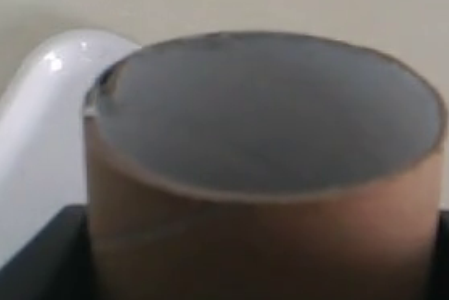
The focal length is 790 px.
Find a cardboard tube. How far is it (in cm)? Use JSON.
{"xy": [282, 263], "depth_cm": 8.6}
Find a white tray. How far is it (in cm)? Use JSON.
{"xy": [21, 171], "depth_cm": 36.4}
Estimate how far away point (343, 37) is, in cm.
41.4
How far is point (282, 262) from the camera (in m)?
0.086
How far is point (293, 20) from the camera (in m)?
0.416
